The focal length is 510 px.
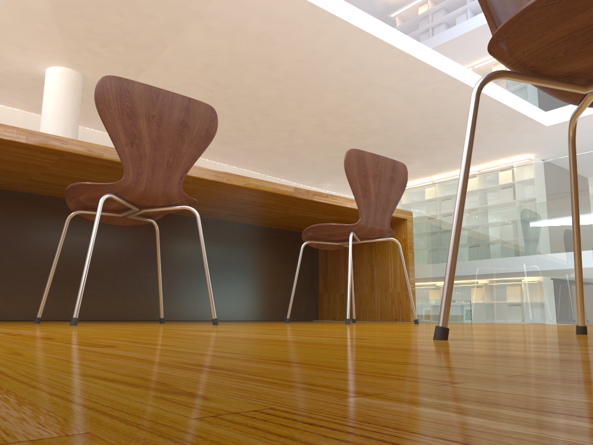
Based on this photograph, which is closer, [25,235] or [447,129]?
[25,235]

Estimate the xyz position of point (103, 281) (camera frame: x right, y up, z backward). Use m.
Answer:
(-0.92, -0.28, -2.44)

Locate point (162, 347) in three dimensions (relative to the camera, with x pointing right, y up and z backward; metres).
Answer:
(-0.11, -0.11, -0.44)

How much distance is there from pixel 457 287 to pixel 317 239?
0.91 metres

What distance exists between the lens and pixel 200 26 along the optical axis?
5522 millimetres

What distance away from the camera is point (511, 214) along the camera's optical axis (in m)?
2.54

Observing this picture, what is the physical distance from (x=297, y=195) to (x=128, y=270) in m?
0.93

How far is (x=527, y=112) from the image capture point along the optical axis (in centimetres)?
715

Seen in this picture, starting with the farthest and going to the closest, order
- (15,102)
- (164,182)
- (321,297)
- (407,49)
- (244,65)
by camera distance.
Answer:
(15,102)
(244,65)
(407,49)
(321,297)
(164,182)

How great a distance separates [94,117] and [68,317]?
6.09 meters

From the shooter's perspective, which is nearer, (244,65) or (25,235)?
(25,235)

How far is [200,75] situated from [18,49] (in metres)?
2.07

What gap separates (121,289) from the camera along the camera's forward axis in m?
2.49

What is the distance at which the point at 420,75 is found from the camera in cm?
627

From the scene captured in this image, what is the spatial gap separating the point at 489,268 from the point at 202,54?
4.61m

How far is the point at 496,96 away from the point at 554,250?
494 centimetres

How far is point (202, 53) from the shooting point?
6.02 meters

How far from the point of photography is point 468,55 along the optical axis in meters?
9.44

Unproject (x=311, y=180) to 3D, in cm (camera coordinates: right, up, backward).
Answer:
(30, 86, -1058)

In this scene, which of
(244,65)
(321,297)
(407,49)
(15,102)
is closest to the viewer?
(321,297)

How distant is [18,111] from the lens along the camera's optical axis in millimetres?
7477

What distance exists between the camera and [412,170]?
9655 millimetres

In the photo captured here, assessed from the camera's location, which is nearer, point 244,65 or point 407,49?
point 407,49
